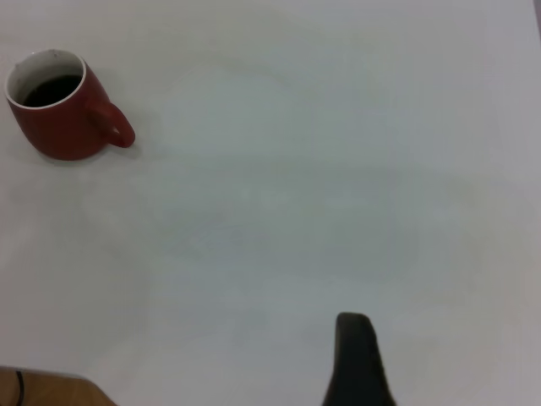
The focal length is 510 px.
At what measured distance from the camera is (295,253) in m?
0.516

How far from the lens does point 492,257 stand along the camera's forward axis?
1.690 ft

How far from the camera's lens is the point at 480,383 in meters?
0.457

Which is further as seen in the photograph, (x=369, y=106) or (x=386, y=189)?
(x=369, y=106)

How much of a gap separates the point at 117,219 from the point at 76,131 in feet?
0.325

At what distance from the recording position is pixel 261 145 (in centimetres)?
58.0

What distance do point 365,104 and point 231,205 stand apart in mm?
206

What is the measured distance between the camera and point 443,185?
556 mm

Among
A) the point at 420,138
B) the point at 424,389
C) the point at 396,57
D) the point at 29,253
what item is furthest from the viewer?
the point at 396,57

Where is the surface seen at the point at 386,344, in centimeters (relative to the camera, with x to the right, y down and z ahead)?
(11.0, 12.6, 47.3)

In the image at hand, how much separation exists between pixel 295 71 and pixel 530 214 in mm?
311

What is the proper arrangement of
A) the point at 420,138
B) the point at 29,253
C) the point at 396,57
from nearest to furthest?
the point at 29,253
the point at 420,138
the point at 396,57

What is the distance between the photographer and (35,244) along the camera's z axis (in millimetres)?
521

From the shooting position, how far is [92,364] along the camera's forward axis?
18.23 inches

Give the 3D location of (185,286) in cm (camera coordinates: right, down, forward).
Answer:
(-7.8, 7.7, 49.9)

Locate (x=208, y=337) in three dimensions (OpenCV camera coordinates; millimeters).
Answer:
(-53, 120, 475)

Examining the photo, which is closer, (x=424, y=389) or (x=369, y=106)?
(x=424, y=389)

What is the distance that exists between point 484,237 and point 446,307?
9.0cm

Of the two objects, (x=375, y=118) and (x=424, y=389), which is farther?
(x=375, y=118)

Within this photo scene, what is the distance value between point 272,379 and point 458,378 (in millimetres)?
164

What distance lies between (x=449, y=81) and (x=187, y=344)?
0.433m

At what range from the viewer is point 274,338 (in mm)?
474

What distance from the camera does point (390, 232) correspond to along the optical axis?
0.528m
